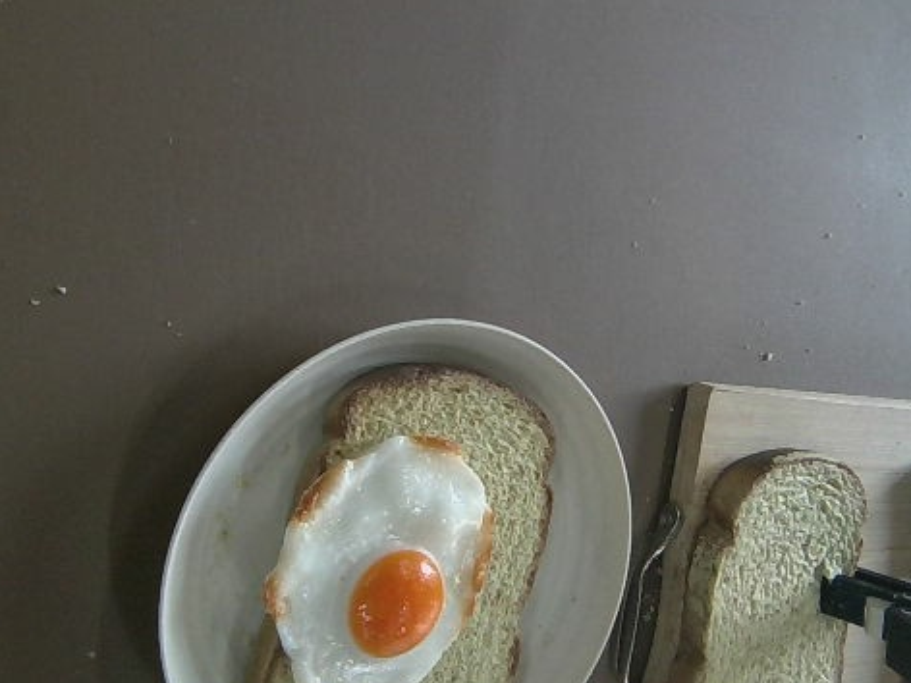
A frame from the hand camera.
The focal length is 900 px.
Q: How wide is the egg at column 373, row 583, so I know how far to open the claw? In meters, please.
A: 0.088 meters
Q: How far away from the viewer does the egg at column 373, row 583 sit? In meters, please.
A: 0.325 meters
